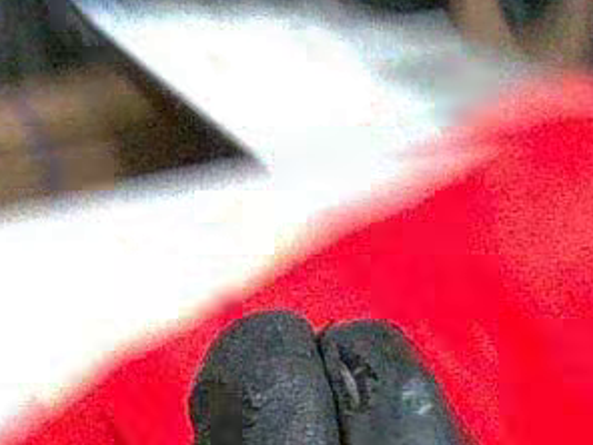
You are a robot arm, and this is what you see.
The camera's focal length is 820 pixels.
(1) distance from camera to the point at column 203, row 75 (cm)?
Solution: 79.6 cm
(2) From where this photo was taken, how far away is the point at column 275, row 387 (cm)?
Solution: 7.0 cm
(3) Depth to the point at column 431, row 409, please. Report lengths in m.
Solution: 0.070 m
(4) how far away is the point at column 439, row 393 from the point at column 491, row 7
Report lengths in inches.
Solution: 34.8 in
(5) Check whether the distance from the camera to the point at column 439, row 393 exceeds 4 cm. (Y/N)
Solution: Y
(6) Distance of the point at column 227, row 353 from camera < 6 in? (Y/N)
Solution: Y
